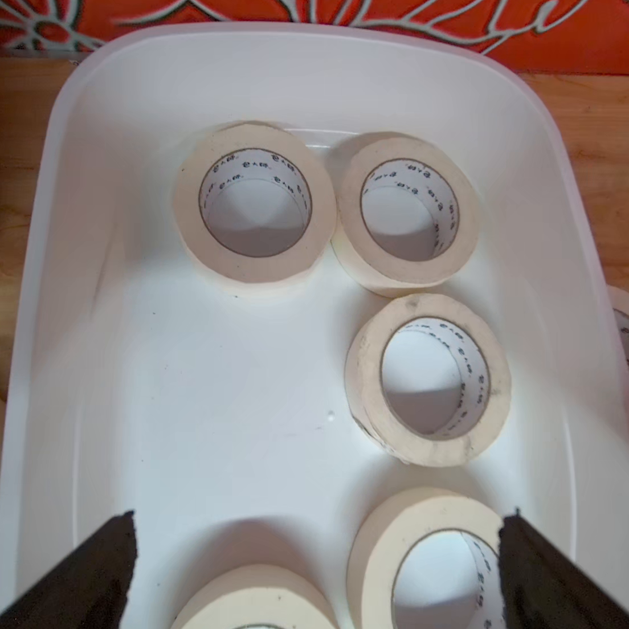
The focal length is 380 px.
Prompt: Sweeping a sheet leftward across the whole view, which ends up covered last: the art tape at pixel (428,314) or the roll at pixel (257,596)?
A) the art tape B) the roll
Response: B) the roll

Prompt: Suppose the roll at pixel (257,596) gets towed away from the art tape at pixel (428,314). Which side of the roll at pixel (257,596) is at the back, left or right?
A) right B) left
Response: A) right

